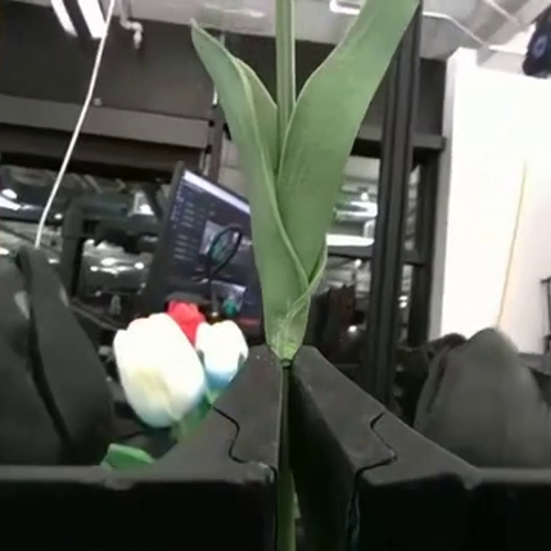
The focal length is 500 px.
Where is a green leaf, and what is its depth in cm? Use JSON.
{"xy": [345, 81], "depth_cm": 11.0}
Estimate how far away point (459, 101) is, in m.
2.73
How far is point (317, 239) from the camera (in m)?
0.11
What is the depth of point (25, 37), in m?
2.99
